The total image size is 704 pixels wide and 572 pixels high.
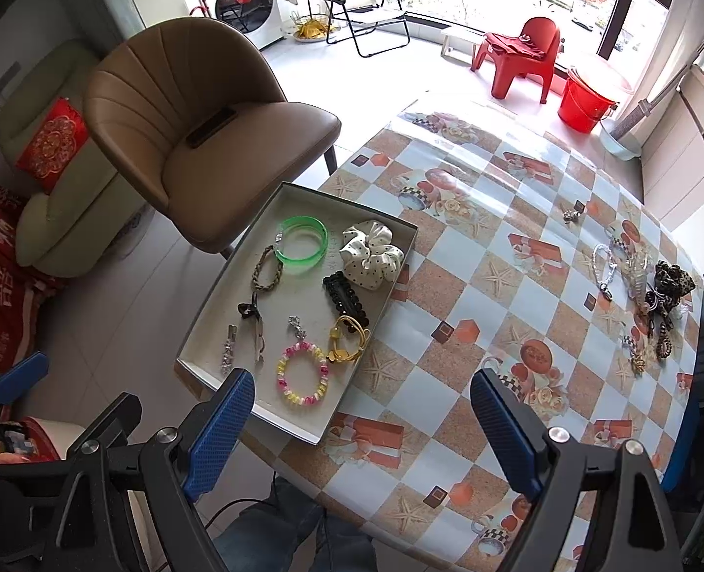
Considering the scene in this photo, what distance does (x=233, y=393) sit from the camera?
10.0 centimetres

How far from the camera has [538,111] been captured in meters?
1.290

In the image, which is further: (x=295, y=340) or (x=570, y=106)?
(x=570, y=106)

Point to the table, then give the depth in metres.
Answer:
[467,261], 0.392 metres

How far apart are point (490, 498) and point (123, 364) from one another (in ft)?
4.240

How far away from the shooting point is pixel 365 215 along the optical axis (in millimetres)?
402

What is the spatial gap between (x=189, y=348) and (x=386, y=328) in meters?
0.256

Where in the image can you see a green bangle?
[304,245]

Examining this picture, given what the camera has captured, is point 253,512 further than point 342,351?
Yes

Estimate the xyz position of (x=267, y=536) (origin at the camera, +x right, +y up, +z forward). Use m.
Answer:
(-0.140, -0.401, 0.349)

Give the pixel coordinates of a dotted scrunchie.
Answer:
[371, 254]

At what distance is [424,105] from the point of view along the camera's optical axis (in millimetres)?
515

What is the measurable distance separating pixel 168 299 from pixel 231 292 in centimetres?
84.9

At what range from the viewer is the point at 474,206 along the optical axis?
1.390 feet

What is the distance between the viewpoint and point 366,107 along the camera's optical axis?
1.341 metres

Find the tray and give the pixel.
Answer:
(211, 320)

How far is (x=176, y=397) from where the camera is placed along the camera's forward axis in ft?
2.935

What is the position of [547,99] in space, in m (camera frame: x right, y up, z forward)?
(1.210, 1.186, 1.337)

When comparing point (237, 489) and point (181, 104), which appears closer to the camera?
point (181, 104)

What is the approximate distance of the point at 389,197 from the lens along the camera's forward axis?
0.439 metres

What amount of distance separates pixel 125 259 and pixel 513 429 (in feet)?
5.025

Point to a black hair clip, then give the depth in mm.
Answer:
(345, 299), 372 mm
